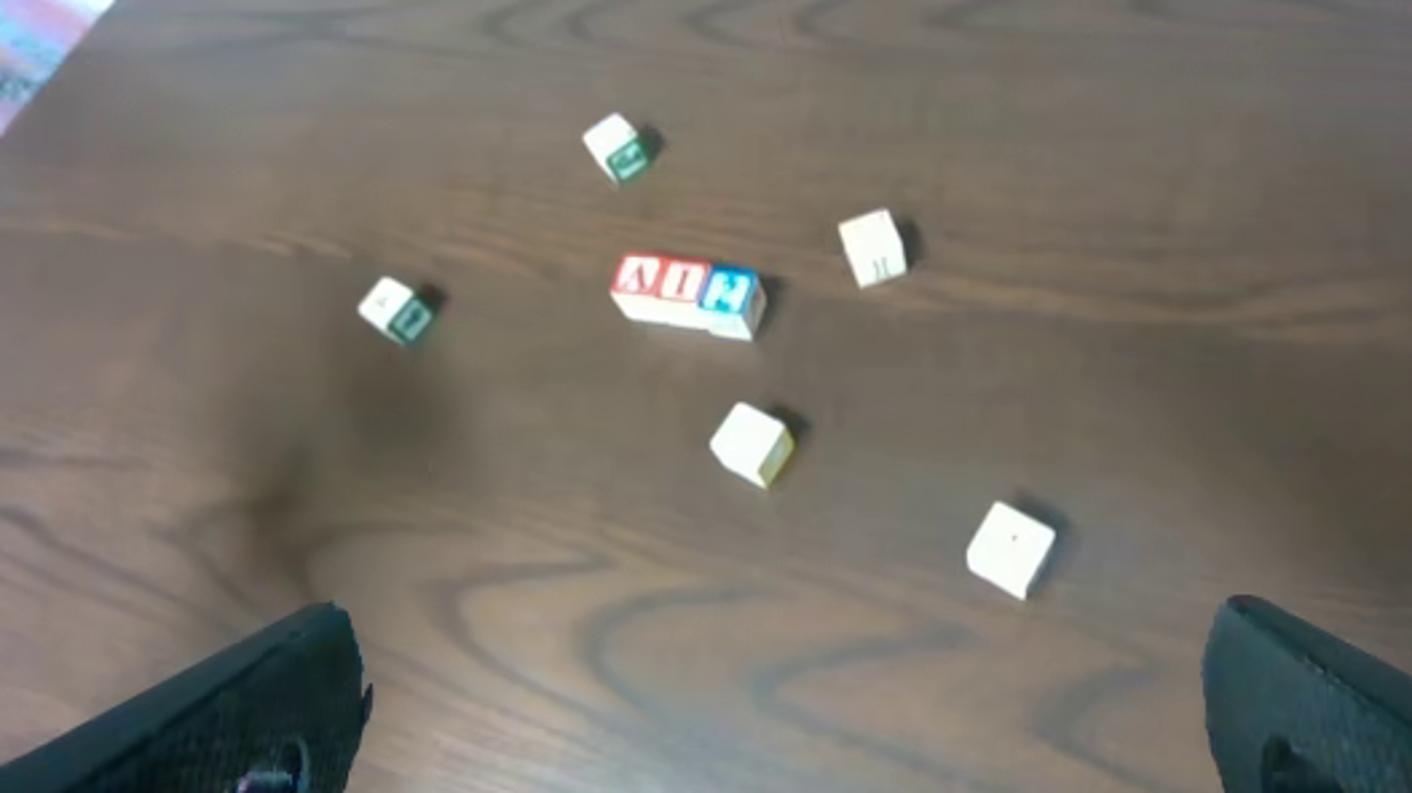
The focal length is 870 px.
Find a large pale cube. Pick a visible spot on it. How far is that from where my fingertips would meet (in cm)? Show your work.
Where the fingertips would meet: at (767, 668), depth ≈ 9.5 cm
Large pale cube: at (1011, 542), depth ≈ 40.7 cm
Ahead = object depth - fingertip depth = 40.7 - 9.5 = 31.2 cm
Right of the fingertips ≈ 11.4 cm
Down from the fingertips ≈ 5.6 cm
Distance = √(ahead² + right² + down²) = √(31.2² + 11.4² + 5.6²) = 33.7 cm
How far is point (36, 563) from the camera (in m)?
0.580
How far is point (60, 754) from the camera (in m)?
0.064
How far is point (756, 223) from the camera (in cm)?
57.5
